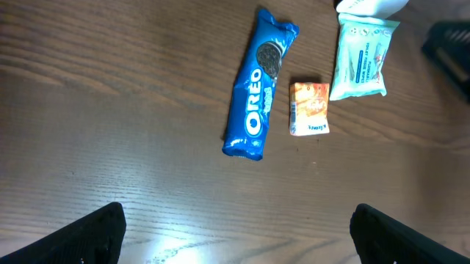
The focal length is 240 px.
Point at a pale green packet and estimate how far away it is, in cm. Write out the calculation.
Position in the image: (366, 32)
Endpoints: (360, 95), (369, 17)
Span in the image = sqrt((369 - 360)^2 + (95 - 17)^2) = 79 px
Real span: about 12.2 cm
Depth = focal length * real span / span in the image = 240 * 12.2 / 79 = 37.1 cm
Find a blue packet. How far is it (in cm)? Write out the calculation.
Position in the image: (276, 34)
Endpoints: (238, 155), (277, 22)
Span in the image = sqrt((277 - 238)^2 + (155 - 22)^2) = 139 px
Real span: about 18.7 cm
Depth = focal length * real span / span in the image = 240 * 18.7 / 139 = 32.3 cm
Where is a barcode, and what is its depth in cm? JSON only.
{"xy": [292, 103], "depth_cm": 33.8}
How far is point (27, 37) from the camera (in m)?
0.261
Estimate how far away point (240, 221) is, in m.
0.351
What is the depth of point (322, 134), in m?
0.378
